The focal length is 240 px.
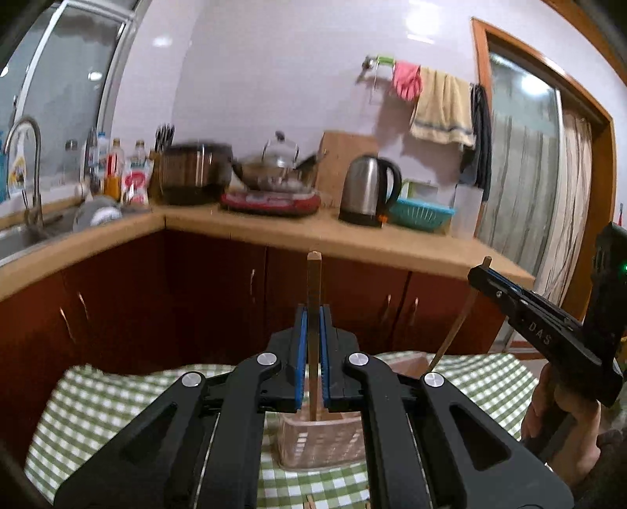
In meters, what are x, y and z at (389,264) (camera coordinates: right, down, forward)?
(0.180, 0.027, 0.560)

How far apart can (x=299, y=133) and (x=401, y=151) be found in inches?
19.23

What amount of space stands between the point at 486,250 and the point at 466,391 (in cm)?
57.1

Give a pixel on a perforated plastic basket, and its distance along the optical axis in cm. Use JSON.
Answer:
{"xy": [317, 442], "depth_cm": 18.9}

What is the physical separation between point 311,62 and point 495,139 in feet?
3.919

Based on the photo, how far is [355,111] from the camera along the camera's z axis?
98.2 cm

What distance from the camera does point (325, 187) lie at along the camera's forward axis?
3.432ft

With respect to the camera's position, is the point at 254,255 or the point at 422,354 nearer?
the point at 422,354

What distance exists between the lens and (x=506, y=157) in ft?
3.584

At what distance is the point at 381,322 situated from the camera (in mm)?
625

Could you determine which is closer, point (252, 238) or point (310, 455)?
point (310, 455)

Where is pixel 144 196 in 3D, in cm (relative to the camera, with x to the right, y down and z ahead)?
(-68.1, -22.7, 77.6)

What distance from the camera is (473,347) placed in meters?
0.604

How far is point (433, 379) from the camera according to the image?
0.061 meters

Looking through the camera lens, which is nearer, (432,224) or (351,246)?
(351,246)

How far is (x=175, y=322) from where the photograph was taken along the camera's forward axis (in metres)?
0.767

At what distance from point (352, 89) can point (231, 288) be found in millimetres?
1015

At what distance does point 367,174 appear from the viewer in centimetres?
72.5
